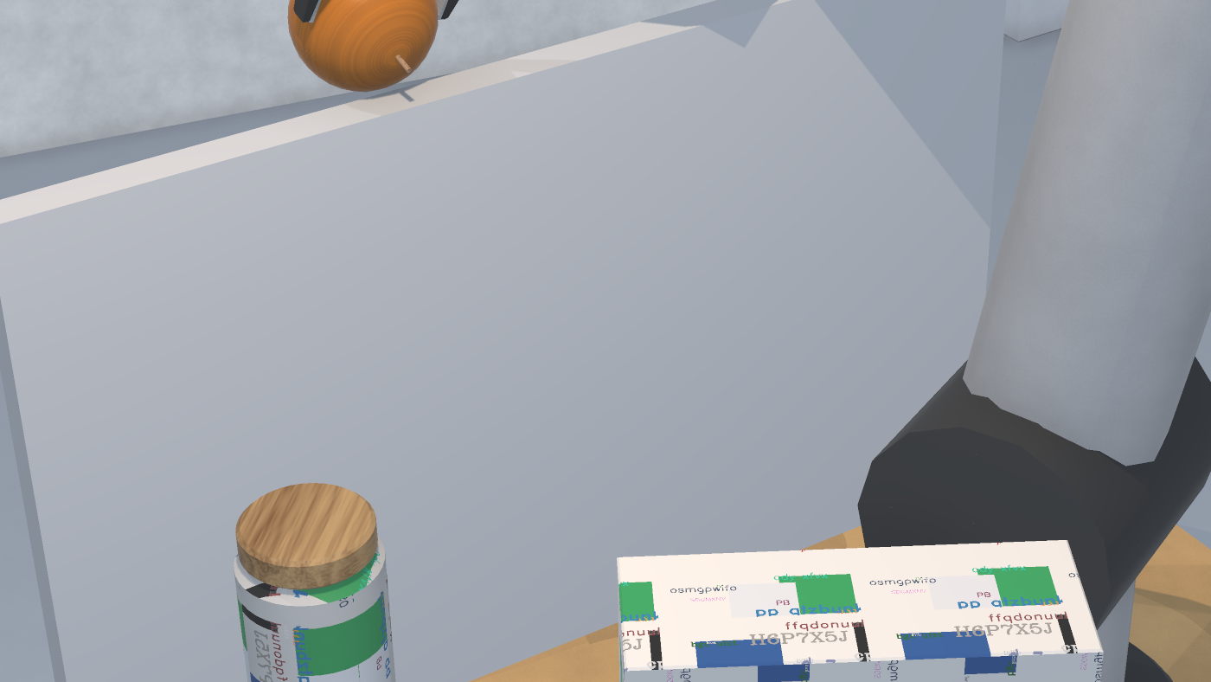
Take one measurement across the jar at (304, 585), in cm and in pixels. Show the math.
Real size ≈ 6.2 cm
Edge pixels: (236, 591), (387, 579)
Size in pixels = √((387 − 236)² + (591 − 579)²) = 151 px
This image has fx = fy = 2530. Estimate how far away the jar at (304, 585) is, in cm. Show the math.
Depth = focal length × real size / size in pixels = 2530 × 6.2 / 151 = 103.9 cm
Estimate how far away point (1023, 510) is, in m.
0.978
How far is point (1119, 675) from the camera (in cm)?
106.8
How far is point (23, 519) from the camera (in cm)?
281.3
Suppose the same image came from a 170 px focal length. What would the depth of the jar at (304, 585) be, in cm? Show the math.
Depth = focal length × real size / size in pixels = 170 × 6.2 / 151 = 7.0 cm
